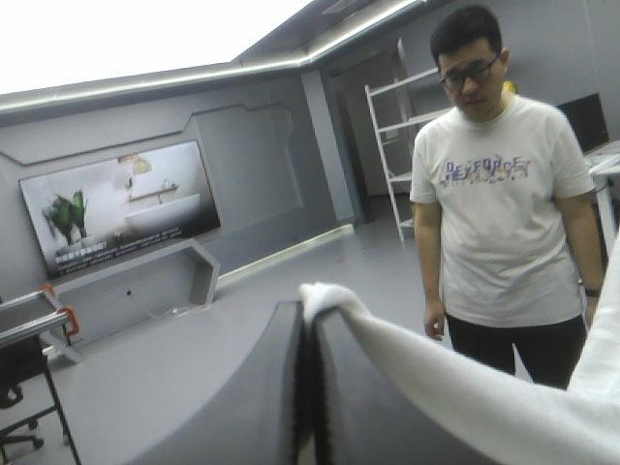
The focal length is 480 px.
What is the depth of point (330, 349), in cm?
9.1
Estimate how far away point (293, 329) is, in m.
0.10
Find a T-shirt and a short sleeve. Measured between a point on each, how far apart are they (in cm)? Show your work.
T-shirt: at (494, 173), depth ≈ 101.9 cm
Short sleeve: at (573, 181), depth ≈ 98.4 cm
Gap across the image ≈ 14.7 cm
Depth gap = 101.9 − 98.4 = 3.5 cm
Distance = √(gap across the image² + depth gap²) = √(14.7² + 3.5²) = 15.1 cm
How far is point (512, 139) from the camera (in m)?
1.00
